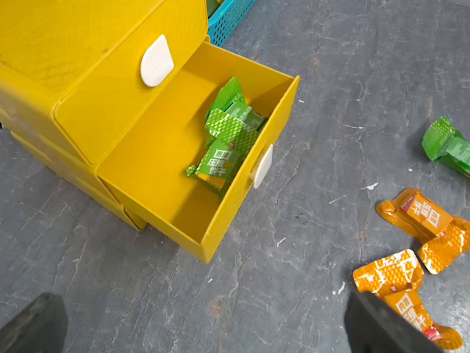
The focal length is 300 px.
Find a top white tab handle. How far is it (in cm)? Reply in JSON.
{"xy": [157, 63], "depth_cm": 26.2}
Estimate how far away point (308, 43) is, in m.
0.532
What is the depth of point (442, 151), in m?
0.377
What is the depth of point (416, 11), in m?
0.545
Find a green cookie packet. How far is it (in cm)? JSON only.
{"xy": [449, 149], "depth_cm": 37.6}
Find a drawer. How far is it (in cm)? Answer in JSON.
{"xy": [163, 145], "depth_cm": 34.5}
